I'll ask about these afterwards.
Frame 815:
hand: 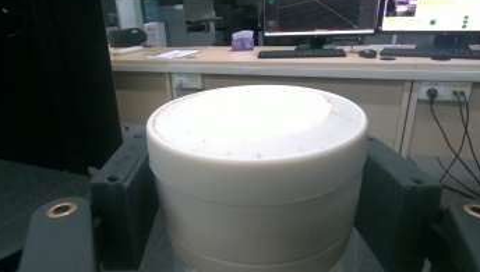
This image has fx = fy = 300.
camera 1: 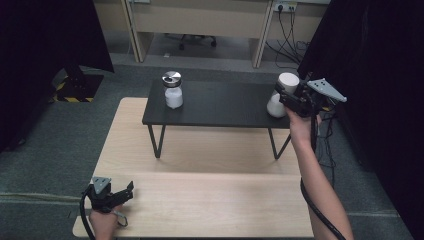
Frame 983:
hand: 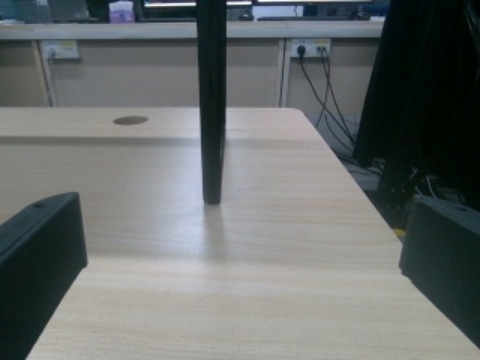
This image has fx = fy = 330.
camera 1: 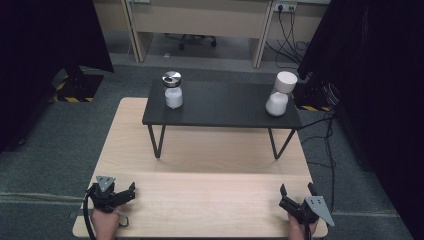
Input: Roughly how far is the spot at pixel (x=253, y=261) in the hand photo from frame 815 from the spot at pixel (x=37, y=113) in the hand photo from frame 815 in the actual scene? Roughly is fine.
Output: ~166 centimetres
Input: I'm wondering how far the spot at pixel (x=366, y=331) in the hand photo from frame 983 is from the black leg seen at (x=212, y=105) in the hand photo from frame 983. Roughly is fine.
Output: ~15 centimetres
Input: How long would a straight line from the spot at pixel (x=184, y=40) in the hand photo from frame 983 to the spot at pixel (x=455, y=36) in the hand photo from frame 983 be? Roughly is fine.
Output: ~110 centimetres
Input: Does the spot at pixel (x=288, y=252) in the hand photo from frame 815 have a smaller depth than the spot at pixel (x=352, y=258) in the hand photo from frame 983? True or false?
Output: true
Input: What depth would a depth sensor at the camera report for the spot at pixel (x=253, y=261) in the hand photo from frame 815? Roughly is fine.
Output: ~7 centimetres
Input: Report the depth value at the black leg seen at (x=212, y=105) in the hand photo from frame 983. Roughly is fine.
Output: ~22 centimetres
